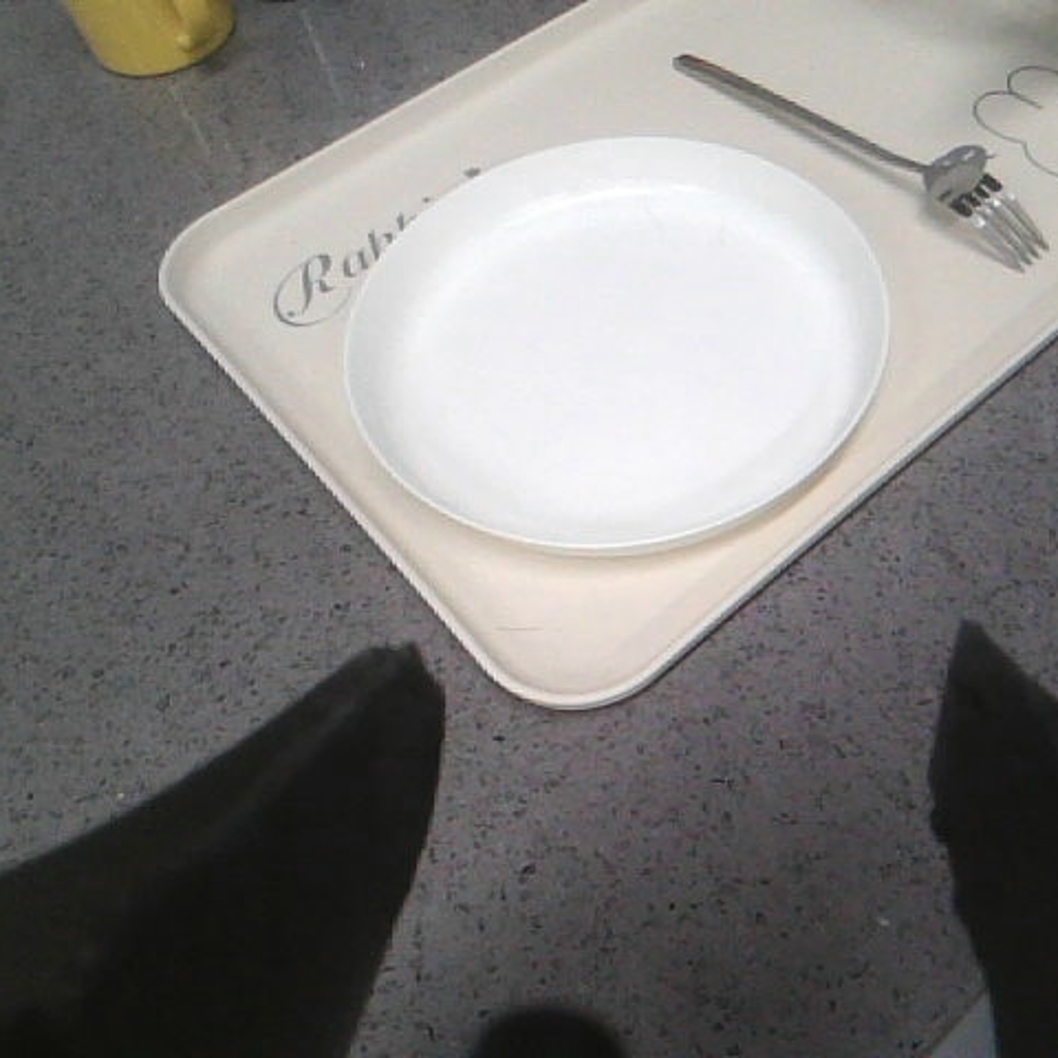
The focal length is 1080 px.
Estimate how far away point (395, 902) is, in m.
0.105
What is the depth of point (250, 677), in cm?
32.2
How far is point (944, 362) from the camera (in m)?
0.369
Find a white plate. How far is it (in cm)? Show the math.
Position in the image: (620, 342)
Edge pixels: (347, 346), (884, 346)
Apparent size = 884 - 347 = 537 px
Real size: about 18.0 cm
Distance = focal length * real size / apparent size = 1080 * 18.0 / 537 = 36.2 cm
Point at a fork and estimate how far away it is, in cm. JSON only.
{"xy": [973, 192], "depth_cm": 39.7}
